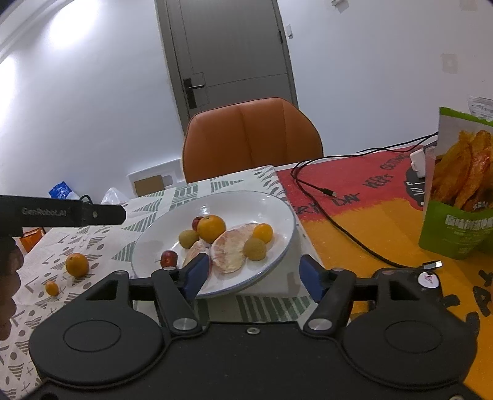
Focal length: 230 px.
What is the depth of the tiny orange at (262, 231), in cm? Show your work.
Physical size ≈ 2.4 cm
Edges: (254, 228), (272, 236)
Size in the image = √((272 − 254)² + (236 − 228)²) = 20 px
Distance = focal length × physical size / size in the image = 230 × 2.4 / 20 = 27.6 cm
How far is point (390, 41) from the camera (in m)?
0.518
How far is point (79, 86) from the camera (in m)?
1.249
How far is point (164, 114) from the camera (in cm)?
150.2
